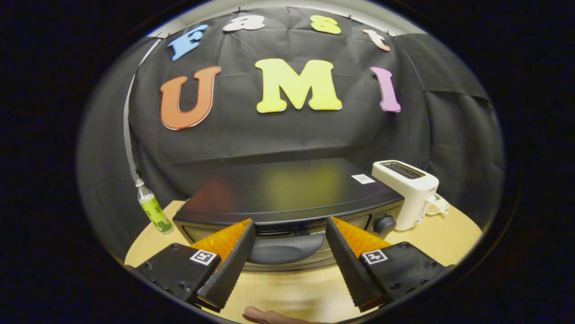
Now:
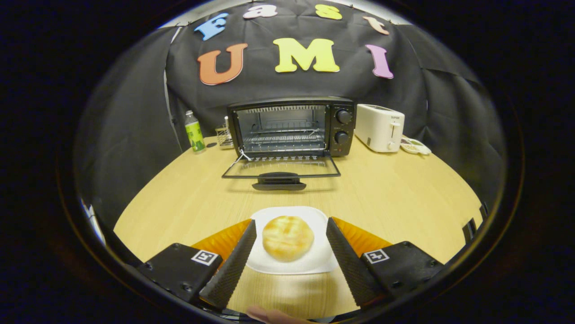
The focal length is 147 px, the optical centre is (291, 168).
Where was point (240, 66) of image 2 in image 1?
[209, 103]
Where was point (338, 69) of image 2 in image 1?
[340, 106]
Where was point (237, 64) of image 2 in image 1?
[205, 98]
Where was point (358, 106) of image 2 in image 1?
[376, 169]
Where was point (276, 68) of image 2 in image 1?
[259, 106]
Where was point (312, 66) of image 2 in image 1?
[308, 103]
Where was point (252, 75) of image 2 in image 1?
[225, 116]
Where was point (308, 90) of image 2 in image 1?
[302, 139]
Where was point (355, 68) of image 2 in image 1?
[360, 103]
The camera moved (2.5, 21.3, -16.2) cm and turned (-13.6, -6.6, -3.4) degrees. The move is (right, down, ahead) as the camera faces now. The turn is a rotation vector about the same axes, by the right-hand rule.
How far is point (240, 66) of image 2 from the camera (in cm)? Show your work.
In image 1: (209, 103)
Lens distortion: too large to triangulate
Estimated depth ≈ 56.6 cm
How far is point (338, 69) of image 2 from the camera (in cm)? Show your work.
In image 1: (340, 106)
Lens distortion: too large to triangulate
Estimated depth ≈ 58.4 cm
